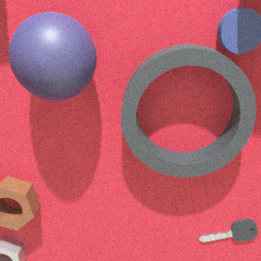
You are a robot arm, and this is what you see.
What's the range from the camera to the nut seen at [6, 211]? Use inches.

approximately 12.0 inches

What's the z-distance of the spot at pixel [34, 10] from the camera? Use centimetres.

approximately 25.3 centimetres

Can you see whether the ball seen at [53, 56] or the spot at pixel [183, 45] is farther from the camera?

the spot at pixel [183, 45]

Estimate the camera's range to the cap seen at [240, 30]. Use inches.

approximately 9.4 inches

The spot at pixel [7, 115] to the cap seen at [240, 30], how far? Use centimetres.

approximately 18.9 centimetres

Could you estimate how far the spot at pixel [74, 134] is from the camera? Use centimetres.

approximately 28.5 centimetres

